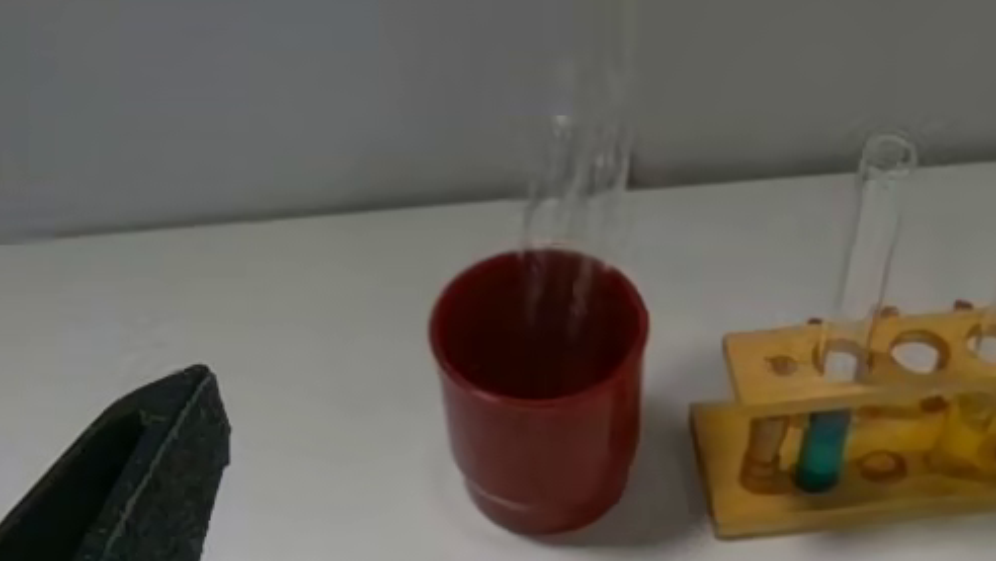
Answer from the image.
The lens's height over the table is 440 mm.
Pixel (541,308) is 60 mm above the table.
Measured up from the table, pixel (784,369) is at 80 mm.
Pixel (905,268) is 0 mm above the table.
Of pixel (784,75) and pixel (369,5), pixel (784,75) is lower.
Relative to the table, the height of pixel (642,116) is 27 mm.
